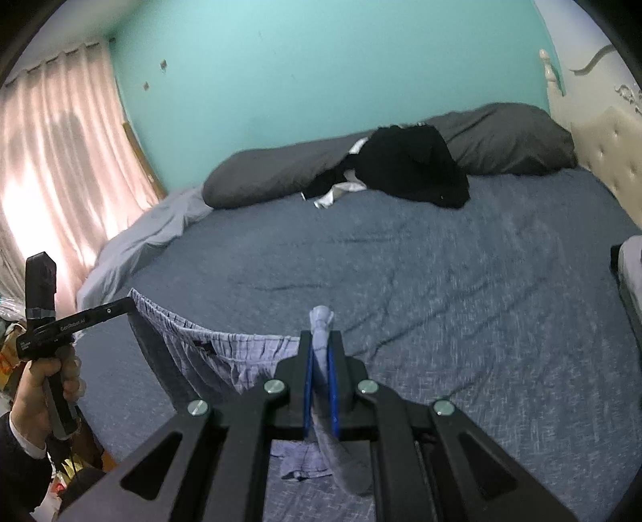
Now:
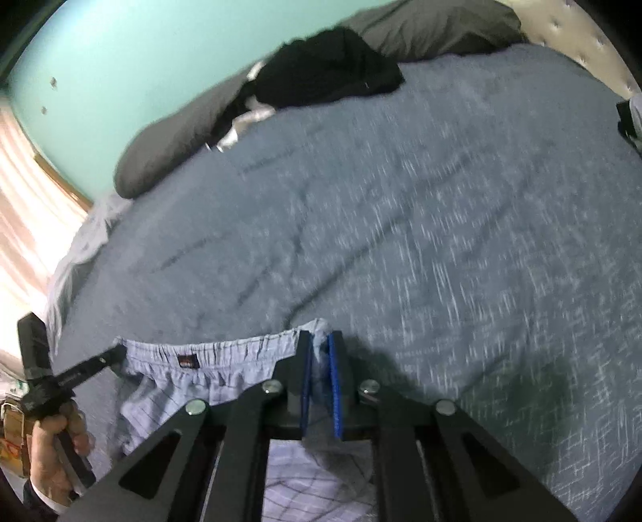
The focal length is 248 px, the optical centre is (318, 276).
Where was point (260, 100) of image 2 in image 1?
[357, 176]
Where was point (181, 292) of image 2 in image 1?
[295, 314]
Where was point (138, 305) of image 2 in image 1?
[244, 309]
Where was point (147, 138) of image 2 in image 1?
[246, 163]
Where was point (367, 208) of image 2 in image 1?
[426, 300]
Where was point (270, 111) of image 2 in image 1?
[362, 187]
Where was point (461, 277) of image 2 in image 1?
[462, 345]
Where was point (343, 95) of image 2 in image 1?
[423, 199]
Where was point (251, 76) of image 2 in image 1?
[353, 151]
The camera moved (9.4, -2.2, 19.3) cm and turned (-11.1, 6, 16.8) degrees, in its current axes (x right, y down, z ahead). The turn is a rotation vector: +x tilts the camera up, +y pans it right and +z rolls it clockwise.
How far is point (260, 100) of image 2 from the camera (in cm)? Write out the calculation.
Same point in image 1: (357, 176)
Lens distortion: too large to triangulate
Depth by eye ≈ 58.7 cm
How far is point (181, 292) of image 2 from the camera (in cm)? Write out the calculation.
Same point in image 1: (295, 314)
Lens distortion: too large to triangulate
Depth by eye ≈ 28.8 cm
